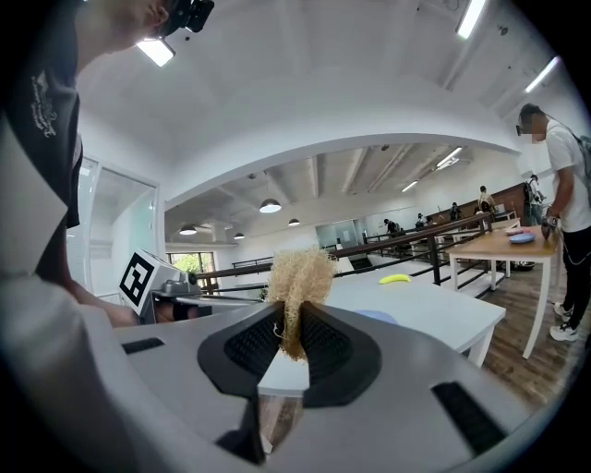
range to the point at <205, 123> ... 167 centimeters
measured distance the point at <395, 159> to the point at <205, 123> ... 549 centimeters
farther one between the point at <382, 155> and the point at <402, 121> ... the point at <382, 155>
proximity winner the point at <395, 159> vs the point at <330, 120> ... the point at <330, 120>
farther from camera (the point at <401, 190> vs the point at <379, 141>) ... the point at <401, 190>
